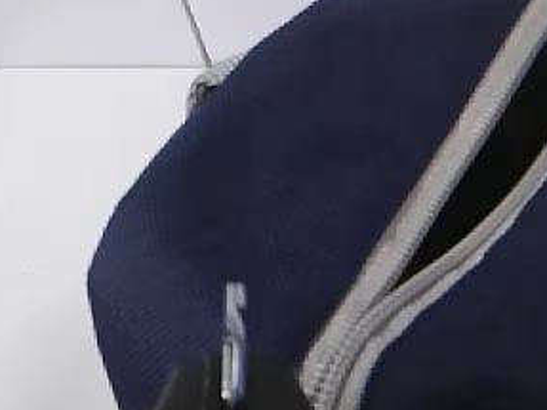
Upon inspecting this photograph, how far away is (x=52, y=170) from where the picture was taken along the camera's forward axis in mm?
678

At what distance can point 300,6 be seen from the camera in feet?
2.16

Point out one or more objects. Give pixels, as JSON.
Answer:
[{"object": "zipper", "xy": [492, 143]}]

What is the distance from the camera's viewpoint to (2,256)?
0.61 m

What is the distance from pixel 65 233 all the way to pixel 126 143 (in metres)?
0.10

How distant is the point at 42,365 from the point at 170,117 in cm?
24.2

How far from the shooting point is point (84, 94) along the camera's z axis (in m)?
0.76

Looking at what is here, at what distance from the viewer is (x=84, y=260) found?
22.78 inches

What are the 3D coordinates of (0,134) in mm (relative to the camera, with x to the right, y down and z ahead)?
(-220, -57, 749)

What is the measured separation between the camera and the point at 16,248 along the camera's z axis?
0.61 metres

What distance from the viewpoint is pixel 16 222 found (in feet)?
2.10

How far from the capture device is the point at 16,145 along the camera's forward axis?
0.73 m

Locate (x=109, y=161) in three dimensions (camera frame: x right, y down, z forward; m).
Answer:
(-0.118, -0.031, 0.666)
